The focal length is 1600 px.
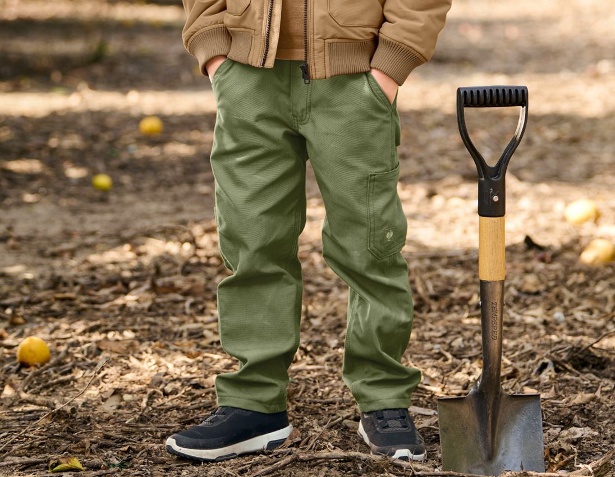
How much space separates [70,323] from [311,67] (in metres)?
3.10

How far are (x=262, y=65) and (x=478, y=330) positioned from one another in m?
2.76

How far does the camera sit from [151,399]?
20.0 ft

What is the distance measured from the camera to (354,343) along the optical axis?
5.20m

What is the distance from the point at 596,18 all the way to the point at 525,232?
21157 mm

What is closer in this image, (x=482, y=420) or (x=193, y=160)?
(x=482, y=420)

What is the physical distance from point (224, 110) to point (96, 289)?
11.5 ft

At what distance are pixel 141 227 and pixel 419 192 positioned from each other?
215 cm

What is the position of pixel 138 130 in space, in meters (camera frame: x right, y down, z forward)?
(-1.58, -1.01, 15.02)

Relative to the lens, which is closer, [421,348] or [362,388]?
[362,388]

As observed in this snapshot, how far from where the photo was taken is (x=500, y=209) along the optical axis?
4.62 metres

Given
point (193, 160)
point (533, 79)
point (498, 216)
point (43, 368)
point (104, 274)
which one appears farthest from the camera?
point (533, 79)

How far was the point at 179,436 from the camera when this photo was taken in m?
5.14

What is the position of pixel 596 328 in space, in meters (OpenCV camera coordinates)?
(1.28, 0.40, 7.08)

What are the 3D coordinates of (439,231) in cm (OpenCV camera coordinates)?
(82, -4, 990)

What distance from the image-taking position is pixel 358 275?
507cm

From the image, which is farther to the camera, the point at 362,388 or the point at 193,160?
the point at 193,160

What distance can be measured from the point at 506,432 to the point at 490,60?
17.7 meters

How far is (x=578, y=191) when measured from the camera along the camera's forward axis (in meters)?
11.2

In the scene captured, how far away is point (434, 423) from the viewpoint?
5574 millimetres

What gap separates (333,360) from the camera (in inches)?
265

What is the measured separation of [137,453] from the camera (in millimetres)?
5191

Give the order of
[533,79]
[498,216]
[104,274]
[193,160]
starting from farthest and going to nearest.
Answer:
[533,79] > [193,160] > [104,274] > [498,216]
